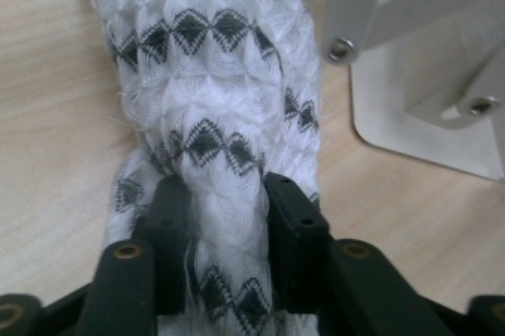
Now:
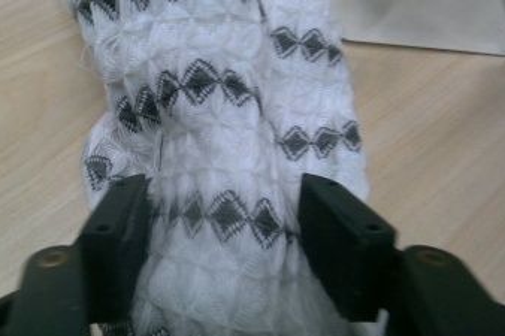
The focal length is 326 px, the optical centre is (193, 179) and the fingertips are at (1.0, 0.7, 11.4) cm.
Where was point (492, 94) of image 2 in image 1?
[480, 216]
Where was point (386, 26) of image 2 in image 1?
[403, 135]
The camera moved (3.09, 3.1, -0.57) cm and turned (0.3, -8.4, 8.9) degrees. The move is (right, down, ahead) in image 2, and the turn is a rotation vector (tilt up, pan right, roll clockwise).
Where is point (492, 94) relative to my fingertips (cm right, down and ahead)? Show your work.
In image 1: (480, 216)
Lens distortion: small
Corrected for the turn = (480, 216) rotated by (-0.3, 8.4, -8.9) degrees = (581, 168)
Parallax in x = 581 - 492 = 89 px
Pixels from centre = 581 - 193 = 388 px
Depth = (focal length * move right - pixels from centre * move ahead) / parallax = (326 * 3.09 - 388 * (-0.57)) / 89 = (1007.34 - (-221.16)) / 89 = 1228.5 / 89 = 13.8 cm
Right of the camera = (x - centre x) * depth / focal length = (492 - 193) * 13.8 / 326 = 12.7 cm
Down from the camera = (y - centre y) * depth / focal length = (94 - 179) * 13.8 / 326 = -3.6 cm
Offset = (right, down, depth) - fingertips = (12.7, -3.6, 13.8) - (1.0, 0.7, 11.4) = (11.7, -4.3, 2.4) cm
Between the fingers? no
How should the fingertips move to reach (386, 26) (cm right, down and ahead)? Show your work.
In image 1: (403, 135)
Lens distortion: small
Corrected for the turn = (403, 135) rotated by (-0.3, 8.4, -8.9) degrees = (467, 92)
Parallax in x = 467 - 386 = 81 px
Pixels from centre = 467 - 193 = 274 px
Depth = (focal length * move right - pixels from centre * move ahead) / parallax = (326 * 3.09 - 274 * (-0.57)) / 81 = (1007.34 - (-156.18)) / 81 = 1163.52 / 81 = 14.4 cm
Right of the camera ~ 8.7 cm
Down from the camera ~ -6.9 cm
Offset = (right, down, depth) - fingertips = (8.7, -6.9, 14.4) - (1.0, 0.7, 11.4) = (7.7, -7.6, 3.0) cm
Between the fingers? no
